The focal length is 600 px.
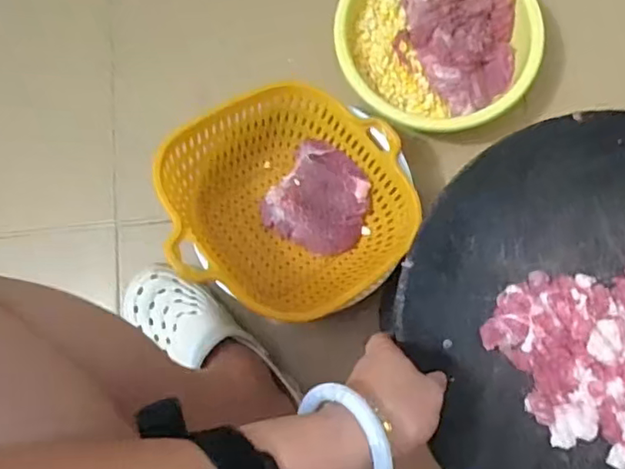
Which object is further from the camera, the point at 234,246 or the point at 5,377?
the point at 234,246

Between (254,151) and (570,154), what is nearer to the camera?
(570,154)

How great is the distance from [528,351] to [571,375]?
0.031 metres

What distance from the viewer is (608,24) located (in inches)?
39.76

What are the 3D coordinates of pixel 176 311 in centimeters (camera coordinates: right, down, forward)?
(-14.1, 8.1, 63.4)

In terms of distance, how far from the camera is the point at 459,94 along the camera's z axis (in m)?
0.664

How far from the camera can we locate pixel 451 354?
1.296ft

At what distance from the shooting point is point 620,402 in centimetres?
36.9

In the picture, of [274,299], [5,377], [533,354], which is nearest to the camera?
[5,377]

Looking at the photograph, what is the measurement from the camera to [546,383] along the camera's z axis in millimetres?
379

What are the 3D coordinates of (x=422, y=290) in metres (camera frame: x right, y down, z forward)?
(0.075, 0.038, 0.402)

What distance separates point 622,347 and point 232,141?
42.2 cm

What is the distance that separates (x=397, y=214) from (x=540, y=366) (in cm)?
27.5

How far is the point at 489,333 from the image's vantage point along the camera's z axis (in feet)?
1.272

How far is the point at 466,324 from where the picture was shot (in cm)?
39.7

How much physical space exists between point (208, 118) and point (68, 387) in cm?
35.4

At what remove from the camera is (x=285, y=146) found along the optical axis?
673 mm

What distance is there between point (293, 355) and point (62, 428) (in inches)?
14.81

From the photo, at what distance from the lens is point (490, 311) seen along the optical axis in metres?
0.397

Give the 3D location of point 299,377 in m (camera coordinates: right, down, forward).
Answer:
(-0.014, 0.159, 0.663)

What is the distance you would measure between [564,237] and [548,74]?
15.53 inches

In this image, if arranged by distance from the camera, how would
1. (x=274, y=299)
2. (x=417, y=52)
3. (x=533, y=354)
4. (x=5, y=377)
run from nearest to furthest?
1. (x=5, y=377)
2. (x=533, y=354)
3. (x=274, y=299)
4. (x=417, y=52)
